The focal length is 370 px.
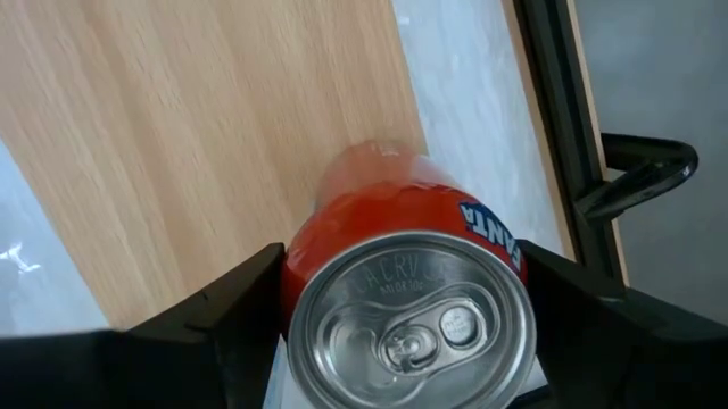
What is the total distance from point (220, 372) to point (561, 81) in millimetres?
227

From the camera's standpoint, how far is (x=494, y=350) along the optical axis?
79 millimetres

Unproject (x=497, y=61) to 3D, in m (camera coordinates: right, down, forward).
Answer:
(0.081, -0.086, 0.220)

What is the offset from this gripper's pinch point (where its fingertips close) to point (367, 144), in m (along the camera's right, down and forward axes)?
(-0.008, -0.047, 0.067)

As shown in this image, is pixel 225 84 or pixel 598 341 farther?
pixel 225 84

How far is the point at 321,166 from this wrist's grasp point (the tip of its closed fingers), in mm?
87

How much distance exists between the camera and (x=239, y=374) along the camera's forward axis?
0.076 m

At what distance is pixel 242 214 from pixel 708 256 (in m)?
0.340

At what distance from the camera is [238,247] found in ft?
0.618

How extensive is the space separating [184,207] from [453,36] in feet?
0.571

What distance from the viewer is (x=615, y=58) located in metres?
0.223

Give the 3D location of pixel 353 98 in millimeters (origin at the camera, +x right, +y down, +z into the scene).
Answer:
(-4, -51, 174)

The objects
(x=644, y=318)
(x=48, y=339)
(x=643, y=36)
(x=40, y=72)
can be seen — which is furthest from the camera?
(x=643, y=36)

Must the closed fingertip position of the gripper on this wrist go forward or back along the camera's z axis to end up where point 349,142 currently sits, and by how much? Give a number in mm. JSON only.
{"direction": "forward", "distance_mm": 70}

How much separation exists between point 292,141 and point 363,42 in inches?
2.20

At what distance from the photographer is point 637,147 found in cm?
21.1

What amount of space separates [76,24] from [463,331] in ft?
0.626

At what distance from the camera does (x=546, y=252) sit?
0.310 feet

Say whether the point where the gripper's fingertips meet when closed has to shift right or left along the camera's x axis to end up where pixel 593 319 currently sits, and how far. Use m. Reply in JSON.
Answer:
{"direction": "right", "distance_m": 0.033}

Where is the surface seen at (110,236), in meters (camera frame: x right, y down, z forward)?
(-0.124, 0.015, 0.181)

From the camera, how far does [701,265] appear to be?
0.282 m

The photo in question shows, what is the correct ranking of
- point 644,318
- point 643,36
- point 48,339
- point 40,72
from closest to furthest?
point 48,339 → point 644,318 → point 40,72 → point 643,36

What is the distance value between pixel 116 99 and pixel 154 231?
0.208 ft

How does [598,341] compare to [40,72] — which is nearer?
[598,341]

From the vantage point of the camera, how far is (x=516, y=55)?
0.722 ft

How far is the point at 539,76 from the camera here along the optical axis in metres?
0.219

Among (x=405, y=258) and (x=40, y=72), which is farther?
(x=40, y=72)
